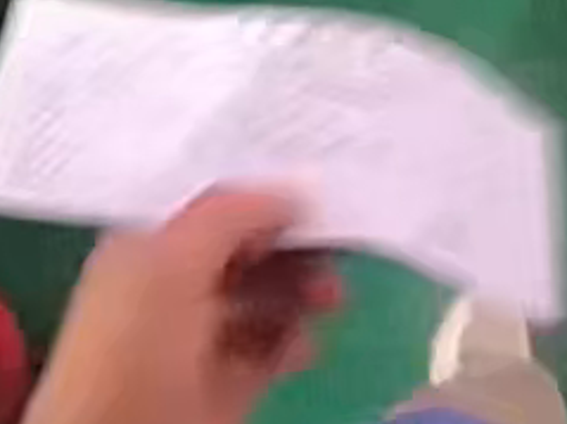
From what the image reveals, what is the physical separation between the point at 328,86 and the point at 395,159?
0.125ft

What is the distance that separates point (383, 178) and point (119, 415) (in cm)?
11.7

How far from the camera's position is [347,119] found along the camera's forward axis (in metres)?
0.475

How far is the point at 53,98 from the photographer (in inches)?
18.83

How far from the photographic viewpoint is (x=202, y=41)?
19.32 inches

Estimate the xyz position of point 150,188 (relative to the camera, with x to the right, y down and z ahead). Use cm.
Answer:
(-4.4, -0.8, 46.8)

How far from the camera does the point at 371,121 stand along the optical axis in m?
0.475

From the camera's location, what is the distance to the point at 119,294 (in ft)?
1.389

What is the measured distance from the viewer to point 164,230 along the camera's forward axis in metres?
0.430

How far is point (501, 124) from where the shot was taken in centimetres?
50.1

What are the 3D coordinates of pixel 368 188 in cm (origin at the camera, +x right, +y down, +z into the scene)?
(2.8, -0.8, 46.1)

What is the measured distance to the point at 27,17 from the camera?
497mm

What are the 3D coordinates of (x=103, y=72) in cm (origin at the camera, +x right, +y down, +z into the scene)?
(-6.3, -4.9, 48.3)

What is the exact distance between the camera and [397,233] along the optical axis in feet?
1.494
